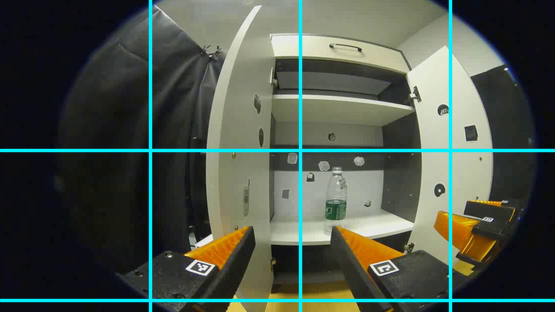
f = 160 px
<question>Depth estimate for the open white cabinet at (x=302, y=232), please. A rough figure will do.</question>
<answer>45 cm</answer>
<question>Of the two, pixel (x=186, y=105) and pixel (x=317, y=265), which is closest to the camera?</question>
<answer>Pixel (x=317, y=265)</answer>
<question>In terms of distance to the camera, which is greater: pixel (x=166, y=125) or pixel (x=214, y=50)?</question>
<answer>Pixel (x=214, y=50)</answer>
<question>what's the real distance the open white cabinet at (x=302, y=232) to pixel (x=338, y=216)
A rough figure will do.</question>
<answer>14 cm</answer>
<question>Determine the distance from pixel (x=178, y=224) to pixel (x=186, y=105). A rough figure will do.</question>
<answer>65 cm</answer>
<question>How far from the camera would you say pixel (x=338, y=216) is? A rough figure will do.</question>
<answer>39 cm</answer>
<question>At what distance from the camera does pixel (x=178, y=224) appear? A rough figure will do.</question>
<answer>59 cm</answer>
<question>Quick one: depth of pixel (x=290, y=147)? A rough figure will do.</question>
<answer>67 cm</answer>
